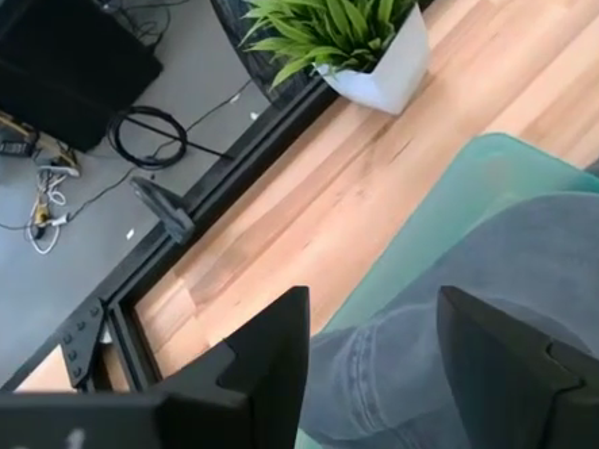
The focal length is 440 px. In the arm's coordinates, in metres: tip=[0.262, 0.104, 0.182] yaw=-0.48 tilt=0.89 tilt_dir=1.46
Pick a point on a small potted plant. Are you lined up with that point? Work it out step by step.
Small potted plant: pixel (349, 31)
Going straight down, the gripper lands at: (484, 394)
Error right in the picture ≈ -0.040 m
Error up in the picture ≈ 0.217 m
Picture right, in the arm's axes = (cos(yaw), sin(yaw)) = (cos(-0.48), sin(-0.48)) = (0.887, -0.462)
Picture up, in the arm's axes = (-sin(yaw), cos(yaw)) = (0.462, 0.887)
Move = error right * picture right + error up * picture up = -0.040 * (0.887, -0.462) + 0.217 * (0.462, 0.887) = (0.065, 0.211) m
Target = tip + move = (0.262, 0.104) + (0.065, 0.211) = (0.327, 0.315) m
Length of the move = sqrt(0.065^2 + 0.211^2) = 0.221 m
Lined up (within 0.02 m)? 0.221 >= 0.02, so no
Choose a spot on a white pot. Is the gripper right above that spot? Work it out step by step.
White pot: pixel (381, 88)
Going straight down, the gripper lands at: (484, 394)
Error right in the picture ≈ -0.036 m
Error up in the picture ≈ 0.212 m
Picture right, in the arm's axes = (cos(yaw), sin(yaw)) = (cos(-0.48), sin(-0.48)) = (0.887, -0.462)
Picture up, in the arm's axes = (-sin(yaw), cos(yaw)) = (0.462, 0.887)
Move = error right * picture right + error up * picture up = -0.036 * (0.887, -0.462) + 0.212 * (0.462, 0.887) = (0.066, 0.205) m
Target = tip + move = (0.262, 0.104) + (0.066, 0.205) = (0.328, 0.309) m
Length of the move = sqrt(0.066^2 + 0.205^2) = 0.215 m
Lined up (within 0.02 m)? 0.215 >= 0.02, so no
